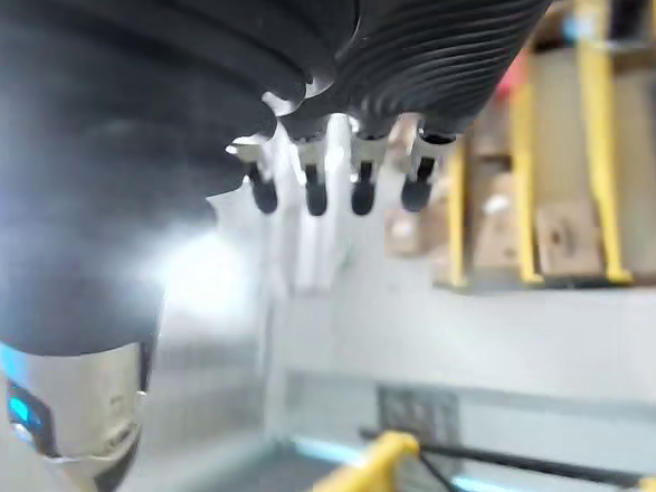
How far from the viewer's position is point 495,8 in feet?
0.237

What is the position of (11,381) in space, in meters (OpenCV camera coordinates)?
(-0.058, 0.025, 0.060)

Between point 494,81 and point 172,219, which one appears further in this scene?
point 494,81

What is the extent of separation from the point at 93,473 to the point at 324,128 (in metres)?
0.104

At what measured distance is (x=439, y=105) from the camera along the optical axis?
96 mm

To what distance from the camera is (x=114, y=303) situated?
0.058 m

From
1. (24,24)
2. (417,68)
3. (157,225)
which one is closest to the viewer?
(24,24)

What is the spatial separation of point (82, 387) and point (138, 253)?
2.9 cm

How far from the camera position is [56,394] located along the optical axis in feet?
0.203

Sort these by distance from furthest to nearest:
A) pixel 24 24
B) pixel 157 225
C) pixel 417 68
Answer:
pixel 417 68, pixel 157 225, pixel 24 24

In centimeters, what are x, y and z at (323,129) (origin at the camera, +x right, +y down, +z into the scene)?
(-0.1, -3.5, 10.5)

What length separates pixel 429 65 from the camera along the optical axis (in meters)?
0.082

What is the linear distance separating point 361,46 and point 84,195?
5.9 cm

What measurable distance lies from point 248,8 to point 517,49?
0.230 ft

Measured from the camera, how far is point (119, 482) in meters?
0.077

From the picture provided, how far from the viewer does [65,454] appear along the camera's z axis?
0.067 meters

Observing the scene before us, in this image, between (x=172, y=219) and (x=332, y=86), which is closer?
(x=172, y=219)

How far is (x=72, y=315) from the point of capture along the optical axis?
55 mm

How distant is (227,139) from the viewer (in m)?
0.063

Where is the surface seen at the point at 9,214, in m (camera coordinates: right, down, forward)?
(-0.044, -0.004, 0.047)

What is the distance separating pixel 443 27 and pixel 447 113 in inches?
1.32

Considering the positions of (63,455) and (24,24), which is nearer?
(24,24)
